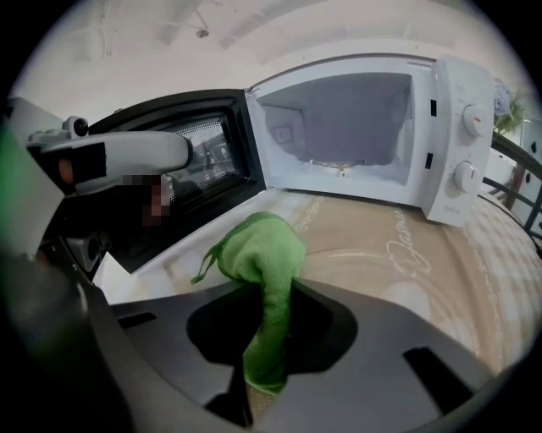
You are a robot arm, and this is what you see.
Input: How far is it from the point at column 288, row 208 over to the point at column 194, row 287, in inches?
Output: 8.5 inches
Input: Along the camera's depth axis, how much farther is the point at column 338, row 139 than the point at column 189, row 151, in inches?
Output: 11.2 inches
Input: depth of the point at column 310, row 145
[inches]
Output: 17.3 inches
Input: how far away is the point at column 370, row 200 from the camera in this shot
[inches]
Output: 9.3 inches
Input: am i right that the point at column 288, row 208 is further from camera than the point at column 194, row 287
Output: yes
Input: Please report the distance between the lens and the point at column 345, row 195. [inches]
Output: 10.5 inches
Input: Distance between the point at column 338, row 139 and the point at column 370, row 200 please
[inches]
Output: 9.7 inches
